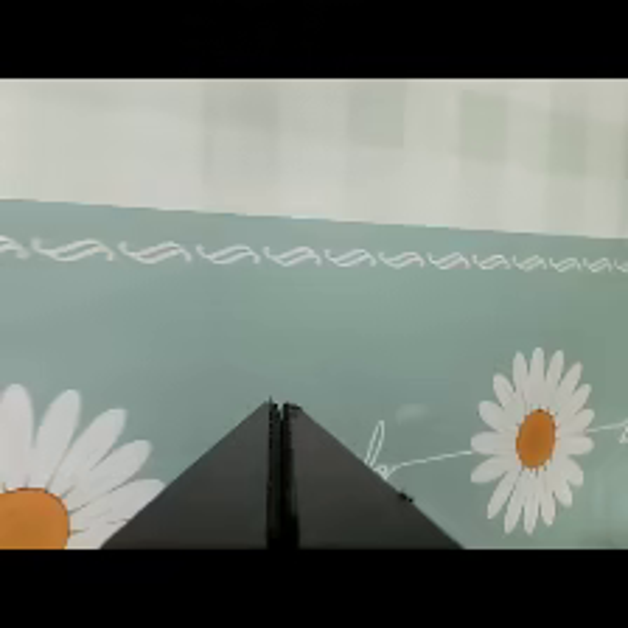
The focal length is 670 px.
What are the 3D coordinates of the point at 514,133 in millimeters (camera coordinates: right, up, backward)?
(132, 114, -401)

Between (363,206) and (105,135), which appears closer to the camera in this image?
(105,135)

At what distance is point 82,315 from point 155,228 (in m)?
0.05

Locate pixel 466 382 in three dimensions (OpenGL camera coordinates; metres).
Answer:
(0.102, -0.034, -0.395)

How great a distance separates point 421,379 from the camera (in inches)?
14.79

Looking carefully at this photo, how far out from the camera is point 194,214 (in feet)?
0.97

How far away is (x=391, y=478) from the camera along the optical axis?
1.209ft

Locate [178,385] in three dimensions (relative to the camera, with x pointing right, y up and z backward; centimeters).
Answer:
(-5.0, -2.7, -29.7)

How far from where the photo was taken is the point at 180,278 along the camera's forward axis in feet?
0.97

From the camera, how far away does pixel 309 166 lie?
0.33 meters

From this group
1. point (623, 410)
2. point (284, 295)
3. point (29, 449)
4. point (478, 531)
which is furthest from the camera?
point (623, 410)

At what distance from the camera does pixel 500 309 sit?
1.334 feet

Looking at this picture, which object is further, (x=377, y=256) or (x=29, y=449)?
(x=377, y=256)

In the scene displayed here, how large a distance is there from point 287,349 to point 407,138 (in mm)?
131

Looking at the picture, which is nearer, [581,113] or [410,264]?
[410,264]

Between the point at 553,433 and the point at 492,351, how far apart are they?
8.4 centimetres

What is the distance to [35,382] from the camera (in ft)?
0.87

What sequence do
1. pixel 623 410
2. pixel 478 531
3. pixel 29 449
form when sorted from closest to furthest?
pixel 29 449, pixel 478 531, pixel 623 410

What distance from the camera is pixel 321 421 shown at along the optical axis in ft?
1.11

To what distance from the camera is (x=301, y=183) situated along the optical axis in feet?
1.06

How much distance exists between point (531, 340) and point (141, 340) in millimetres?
254
